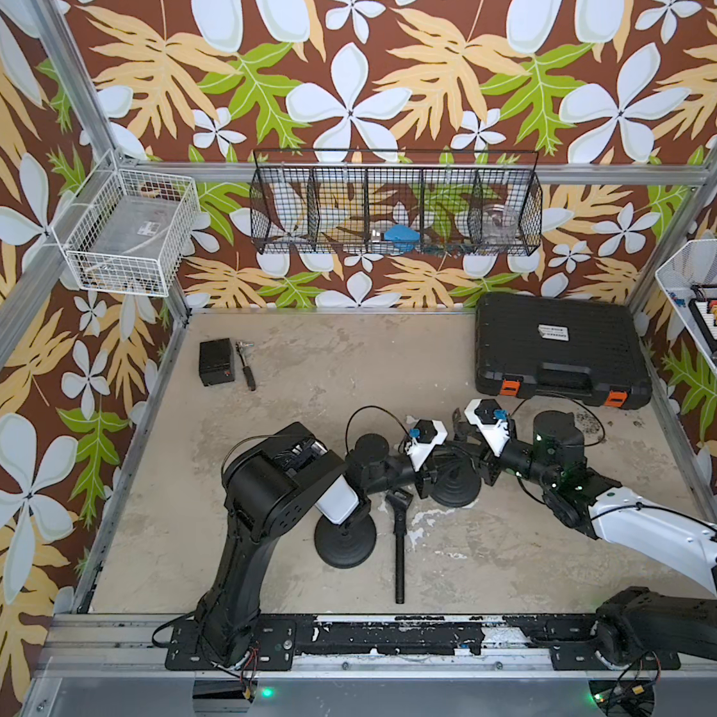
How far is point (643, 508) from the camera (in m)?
0.573
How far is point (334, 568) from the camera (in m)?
0.838
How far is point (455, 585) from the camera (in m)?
0.818
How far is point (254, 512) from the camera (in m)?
0.537
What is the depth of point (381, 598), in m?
0.807
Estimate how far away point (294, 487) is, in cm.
54.8
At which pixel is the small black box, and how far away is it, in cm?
(216, 362), 107.7 cm
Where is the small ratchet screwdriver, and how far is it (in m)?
(241, 346), 1.135 m
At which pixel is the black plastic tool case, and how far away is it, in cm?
(552, 343), 107.6 cm
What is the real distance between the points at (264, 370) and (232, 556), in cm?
57.9
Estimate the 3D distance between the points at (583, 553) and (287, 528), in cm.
58.3
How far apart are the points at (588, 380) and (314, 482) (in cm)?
71.2
